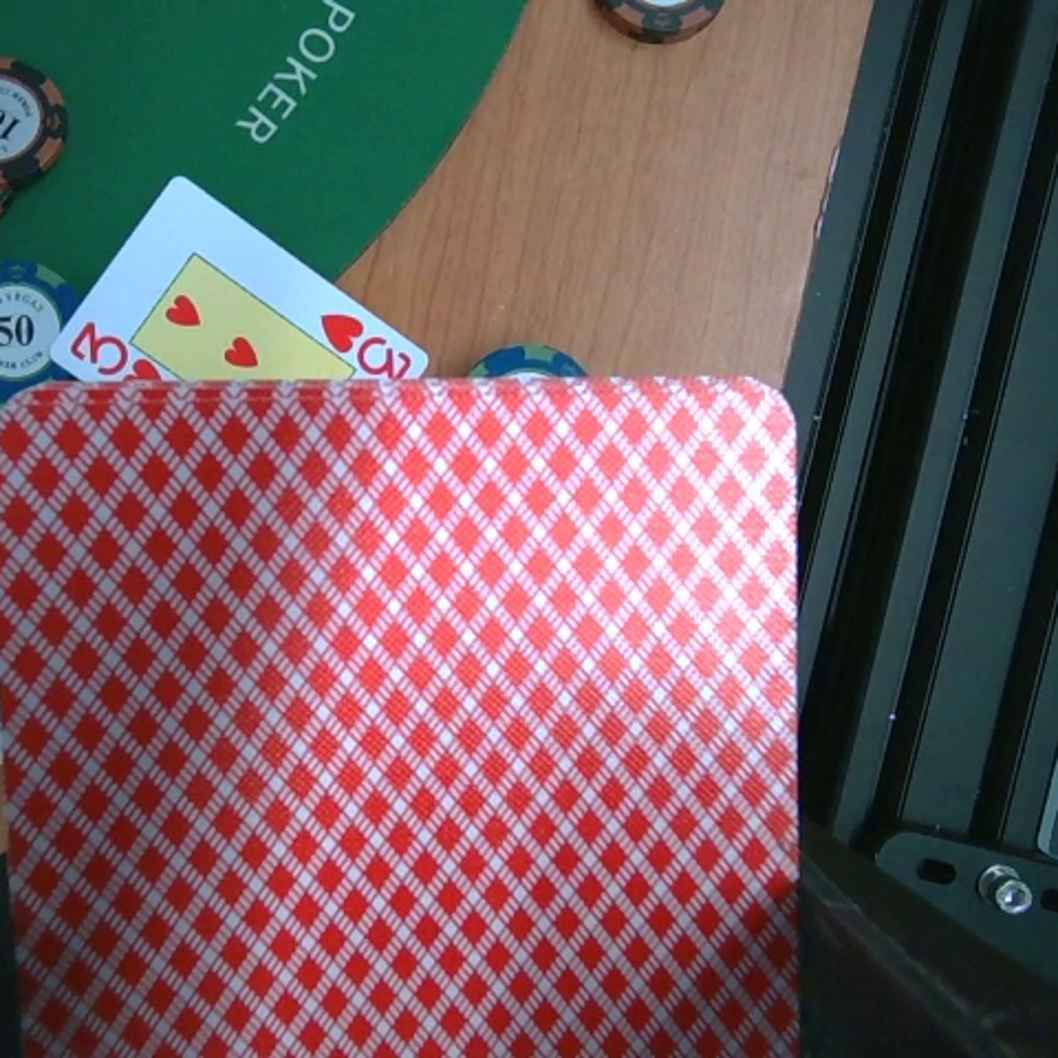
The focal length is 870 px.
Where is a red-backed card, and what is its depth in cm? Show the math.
Pixel: (391, 706)
Endpoints: (3, 722), (796, 716)
Span in the image = sqrt((796 - 3)^2 + (722 - 716)^2) = 793 px
True span: about 6.6 cm
Distance = focal length * true span / span in the image = 870 * 6.6 / 793 = 7.2 cm
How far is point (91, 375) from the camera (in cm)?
24.0
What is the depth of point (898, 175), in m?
0.257
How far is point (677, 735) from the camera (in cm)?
7.3
